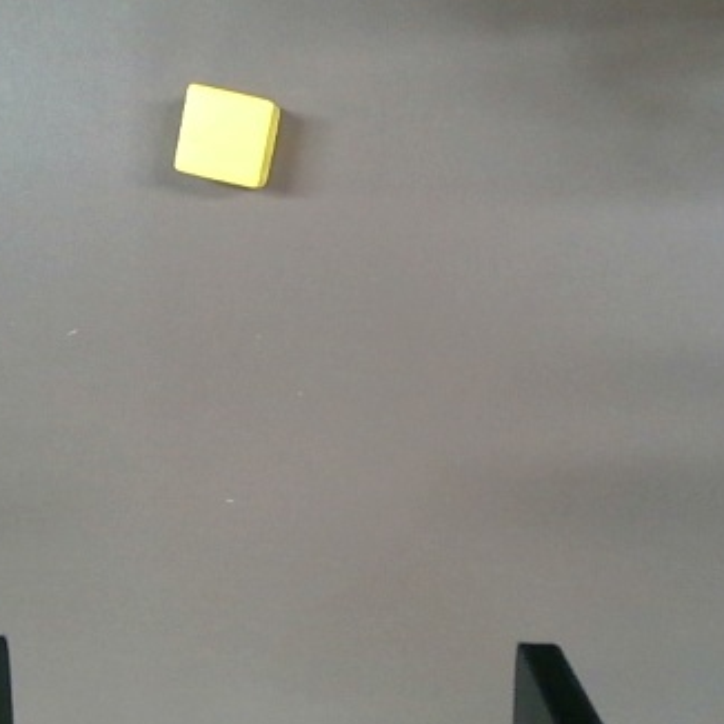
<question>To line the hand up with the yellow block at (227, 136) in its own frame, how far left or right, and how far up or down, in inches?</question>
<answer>left: 1.7 inches; up: 5.6 inches</answer>
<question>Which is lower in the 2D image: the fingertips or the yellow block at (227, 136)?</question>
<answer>the fingertips</answer>
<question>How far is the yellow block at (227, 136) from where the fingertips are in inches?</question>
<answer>14.7 inches</answer>
